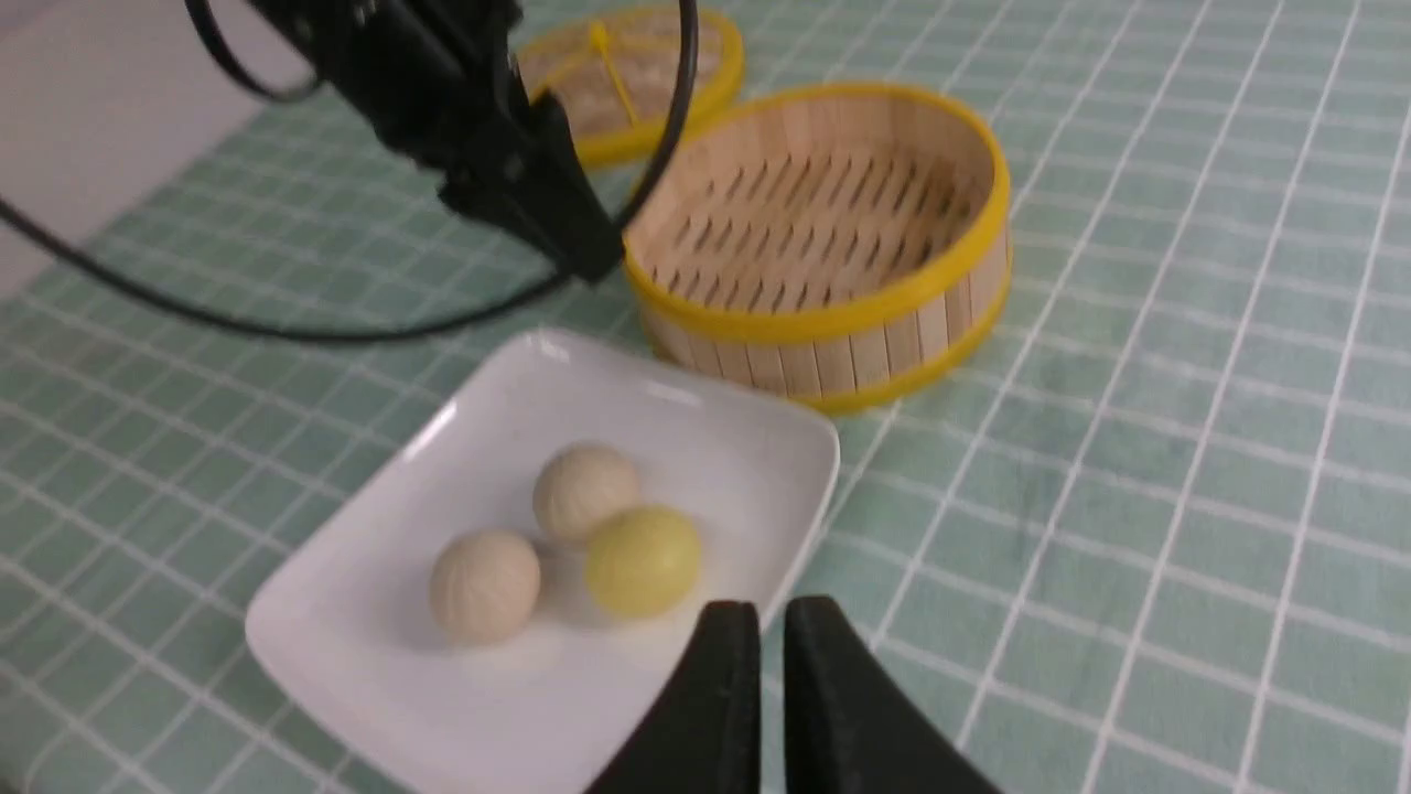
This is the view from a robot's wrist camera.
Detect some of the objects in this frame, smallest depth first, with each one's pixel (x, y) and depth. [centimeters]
1. yellow-green round fruit: [642, 561], 44.5 cm
2. white tray: [345, 628], 50.6 cm
3. round bamboo basket: [830, 248], 60.4 cm

